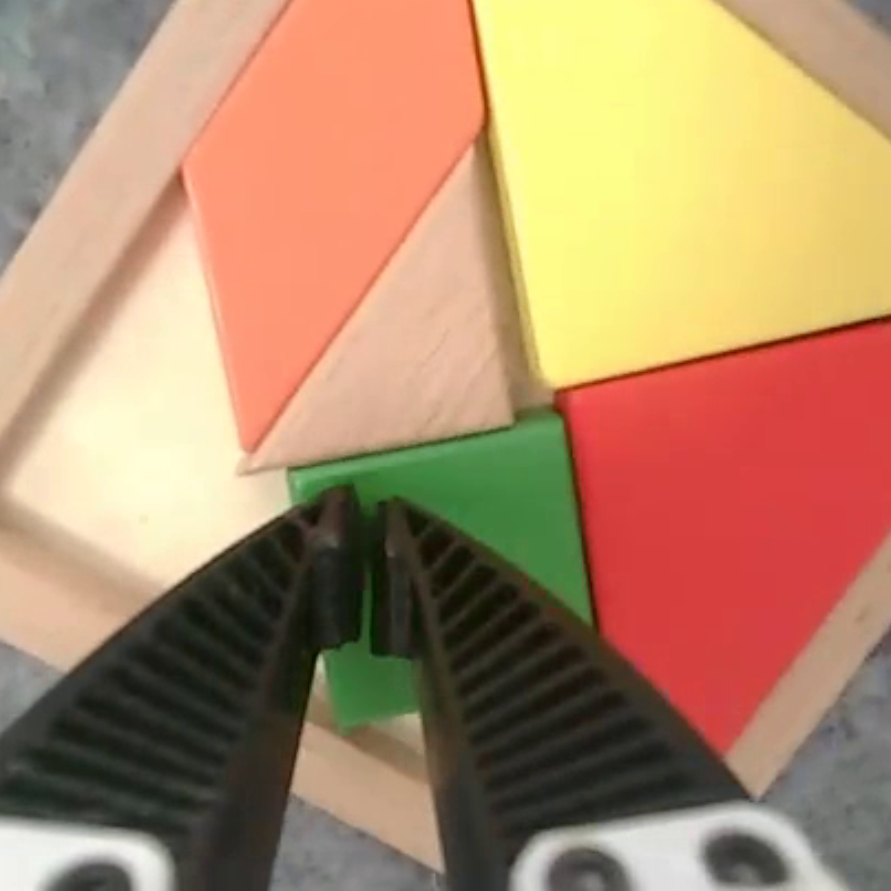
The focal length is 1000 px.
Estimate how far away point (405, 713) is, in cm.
13.1
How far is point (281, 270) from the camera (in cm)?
11.8
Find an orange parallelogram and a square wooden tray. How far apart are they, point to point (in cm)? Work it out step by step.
Orange parallelogram: at (346, 140), depth ≈ 11.6 cm
Square wooden tray: at (49, 261), depth ≈ 11.6 cm
Difference across the image ≈ 3.7 cm
Depth difference = 11.6 − 11.6 = 0.0 cm
Total distance = √(difference across the image² + depth difference²) = √(3.7² + 0.0²) = 3.7 cm
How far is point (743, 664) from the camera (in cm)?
13.5
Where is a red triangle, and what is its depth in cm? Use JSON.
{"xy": [777, 496], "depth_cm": 13.1}
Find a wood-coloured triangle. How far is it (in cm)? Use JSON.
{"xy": [412, 363], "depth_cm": 12.4}
